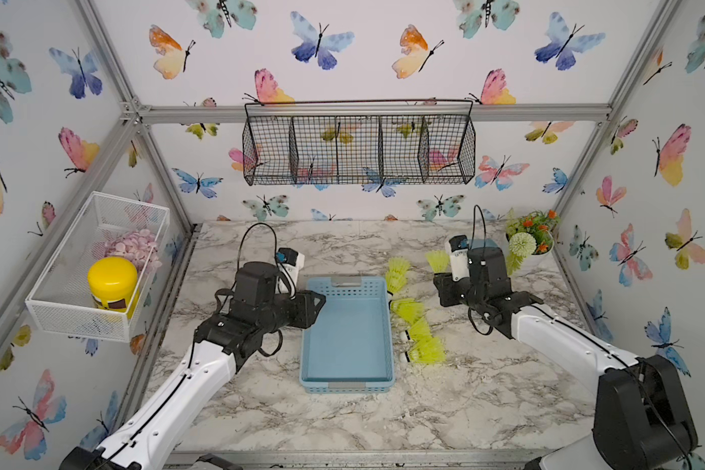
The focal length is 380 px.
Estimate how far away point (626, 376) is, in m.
0.474
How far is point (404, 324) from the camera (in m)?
1.012
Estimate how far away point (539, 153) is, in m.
1.055
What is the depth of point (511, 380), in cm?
91.4
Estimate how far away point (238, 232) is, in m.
1.226
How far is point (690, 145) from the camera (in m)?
0.755
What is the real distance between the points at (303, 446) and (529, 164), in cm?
95.8
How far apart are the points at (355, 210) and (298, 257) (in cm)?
54.7
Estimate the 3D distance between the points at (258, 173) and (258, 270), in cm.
47.3
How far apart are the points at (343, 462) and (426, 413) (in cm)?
21.1
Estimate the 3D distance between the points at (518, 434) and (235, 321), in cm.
65.8
